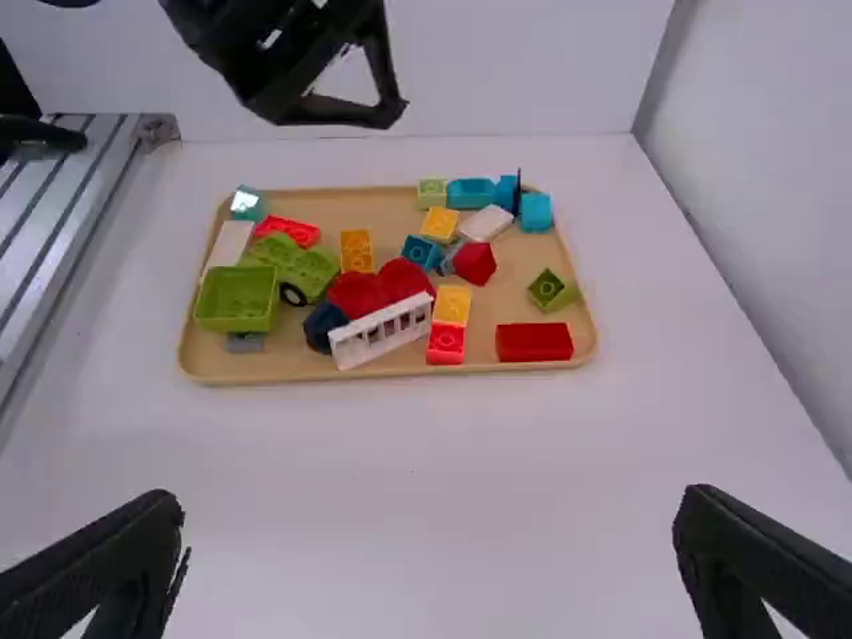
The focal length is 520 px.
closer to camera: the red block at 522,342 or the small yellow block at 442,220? The red block.
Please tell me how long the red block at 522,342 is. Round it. Approx. 3 in.
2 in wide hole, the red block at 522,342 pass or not Yep.
